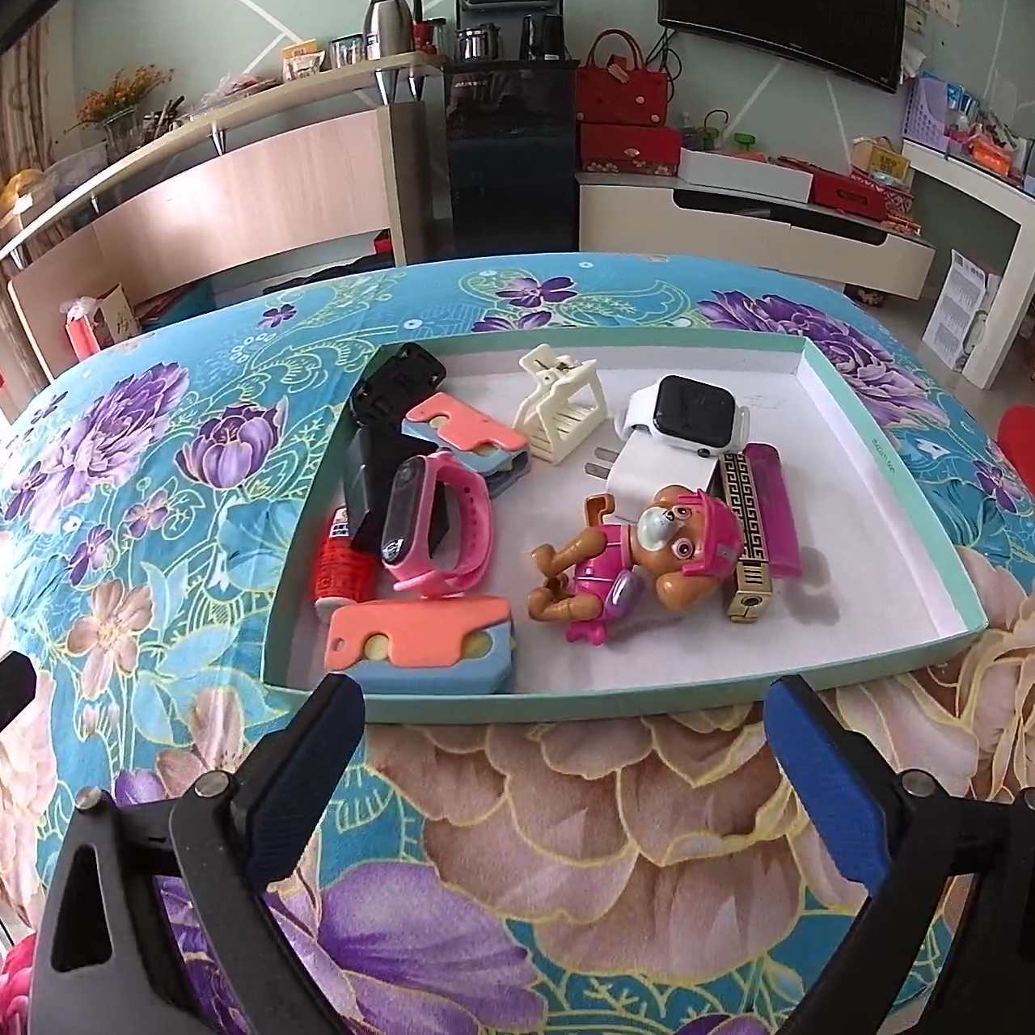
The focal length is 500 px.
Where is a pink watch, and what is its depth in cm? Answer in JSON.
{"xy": [403, 547], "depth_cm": 16.7}
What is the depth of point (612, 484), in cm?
21.0
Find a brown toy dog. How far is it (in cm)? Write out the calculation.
Position in the image: (686, 540)
Endpoints: (528, 597), (733, 514)
Size in the image = √((733 - 528)² + (597 - 514)²) = 221 px
Physical size ≈ 8.0 cm
Depth = focal length × physical size / size in the image = 500 × 8.0 / 221 = 18.1 cm
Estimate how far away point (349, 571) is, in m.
0.189
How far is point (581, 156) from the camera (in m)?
1.118
